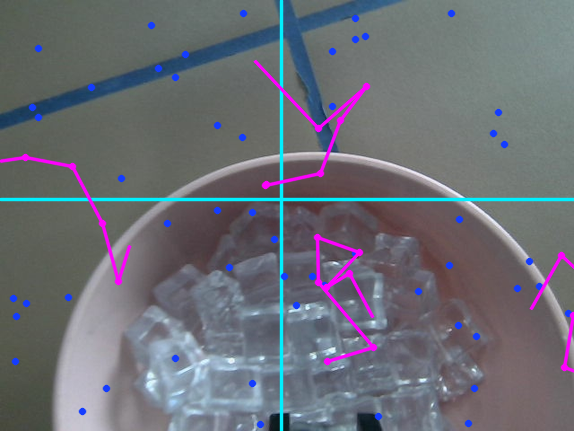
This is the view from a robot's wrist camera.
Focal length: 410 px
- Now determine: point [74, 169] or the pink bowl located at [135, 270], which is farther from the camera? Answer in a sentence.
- In this photo, of point [74, 169] and the pink bowl located at [135, 270], the more distant one is point [74, 169].
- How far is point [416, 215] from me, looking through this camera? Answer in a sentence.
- From where the picture was taken, point [416, 215] is about 18.8 centimeters away.
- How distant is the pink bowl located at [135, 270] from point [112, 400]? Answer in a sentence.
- distance from point [112, 400] to the pink bowl located at [135, 270] is roughly 6.3 centimeters
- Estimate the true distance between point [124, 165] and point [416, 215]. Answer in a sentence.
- The distance separating point [124, 165] and point [416, 215] is roughly 18.3 centimeters.
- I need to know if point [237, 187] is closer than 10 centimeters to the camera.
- Nope.
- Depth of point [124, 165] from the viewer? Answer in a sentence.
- From where the picture was taken, point [124, 165] is about 26.5 centimeters away.
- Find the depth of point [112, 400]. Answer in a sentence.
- Point [112, 400] has a depth from the camera of 19.0 centimeters.
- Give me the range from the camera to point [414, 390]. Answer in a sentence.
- The camera is separated from point [414, 390] by 19.6 centimeters.
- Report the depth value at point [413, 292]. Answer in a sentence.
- The range from the camera to point [413, 292] is 20.8 centimeters.
